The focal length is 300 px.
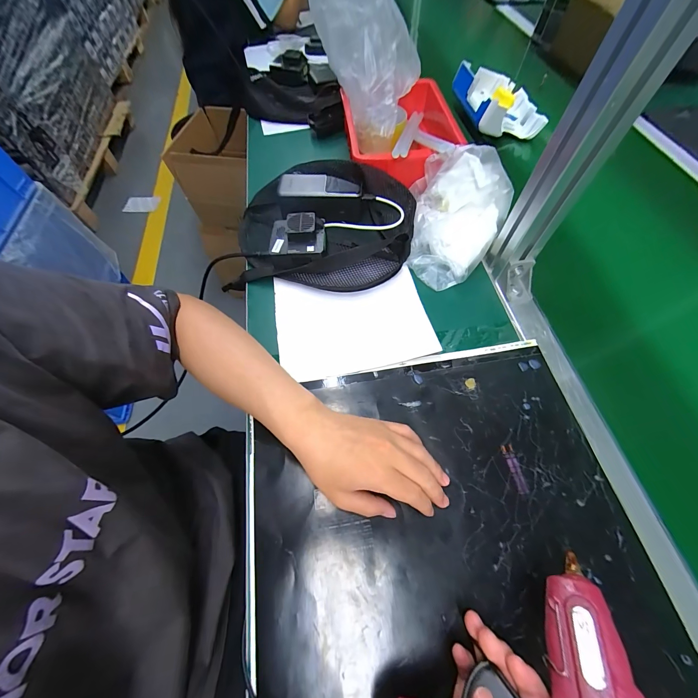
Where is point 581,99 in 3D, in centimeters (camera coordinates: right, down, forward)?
(20.0, -21.4, 25.8)

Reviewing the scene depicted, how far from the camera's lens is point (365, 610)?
0.262m

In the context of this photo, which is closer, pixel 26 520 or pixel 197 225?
pixel 26 520

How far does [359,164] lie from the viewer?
1.513 ft

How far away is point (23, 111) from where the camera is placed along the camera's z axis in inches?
53.75

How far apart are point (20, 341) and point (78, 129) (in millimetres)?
2266

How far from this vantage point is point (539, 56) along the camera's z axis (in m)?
0.852

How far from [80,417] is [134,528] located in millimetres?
97

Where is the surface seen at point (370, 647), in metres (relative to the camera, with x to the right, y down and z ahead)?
(0.018, 0.248, 0.250)

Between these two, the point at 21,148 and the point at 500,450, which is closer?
the point at 500,450

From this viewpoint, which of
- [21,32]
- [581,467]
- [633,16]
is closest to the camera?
[633,16]

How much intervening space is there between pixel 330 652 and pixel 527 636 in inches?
6.46

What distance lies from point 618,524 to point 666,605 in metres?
0.060

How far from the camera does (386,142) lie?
0.523m

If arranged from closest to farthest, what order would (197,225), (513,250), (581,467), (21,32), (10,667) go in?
(10,667) → (581,467) → (513,250) → (197,225) → (21,32)

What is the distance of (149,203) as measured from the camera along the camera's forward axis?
1.709 m

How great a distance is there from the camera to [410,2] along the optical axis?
1458mm

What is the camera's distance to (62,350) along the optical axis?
0.721ft

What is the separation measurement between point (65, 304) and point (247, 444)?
20.1 centimetres

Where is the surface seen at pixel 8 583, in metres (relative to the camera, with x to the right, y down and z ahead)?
(-0.193, 0.133, 0.171)

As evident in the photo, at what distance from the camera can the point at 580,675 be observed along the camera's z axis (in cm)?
18.9

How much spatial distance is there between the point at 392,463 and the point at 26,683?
0.267 m

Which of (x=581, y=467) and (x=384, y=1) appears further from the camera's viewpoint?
(x=384, y=1)
